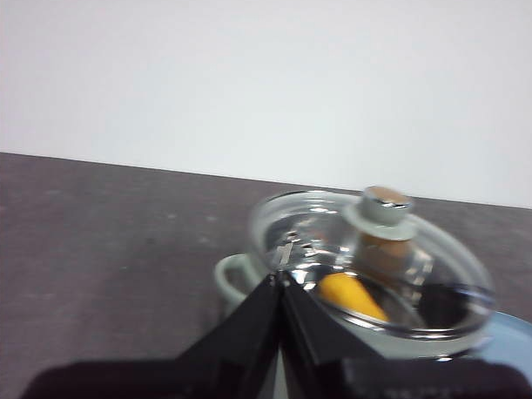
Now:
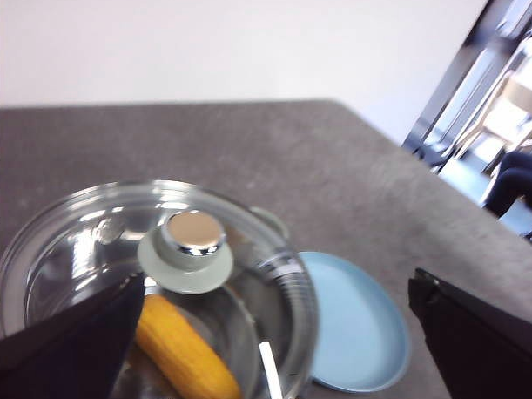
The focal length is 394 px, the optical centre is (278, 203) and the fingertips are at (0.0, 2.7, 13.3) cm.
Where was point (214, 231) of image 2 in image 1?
[405, 199]
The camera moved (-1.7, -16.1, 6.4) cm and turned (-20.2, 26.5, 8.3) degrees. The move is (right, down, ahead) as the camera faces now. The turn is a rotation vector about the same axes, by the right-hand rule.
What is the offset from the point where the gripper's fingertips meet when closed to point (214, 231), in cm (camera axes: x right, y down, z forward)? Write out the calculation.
Same point in image 1: (405, 199)
Lens distortion: small
With the camera's turn undone = (405, 199) rotated by (20.2, -26.5, -8.3) degrees = (206, 49)
Parallax in y = 49 − 231 = -182 px
Pixels from centre = 49 − 203 = -154 px
Depth = (focal length × move down − pixels from centre × move ahead) ÷ parallax = (394 × (-16.1) − (-154) × 6.4) ÷ (-182) = (-6343.4 − (-985.6)) ÷ (-182) = -5357.8 ÷ (-182) = 29.4 cm
Right of the camera = (x − centre x) × depth ÷ focal length = (214 − 278) × 29.4 ÷ 394 = -4.8 cm
Down from the camera = (y − centre y) × depth ÷ focal length = (231 − 203) × 29.4 ÷ 394 = 2.1 cm
Offset = (right, down, depth) − fingertips = (-4.8, 2.1, 29.4) − (0.0, 2.7, 13.3) = (-4.8, -0.6, 16.1) cm
Between the fingers? no
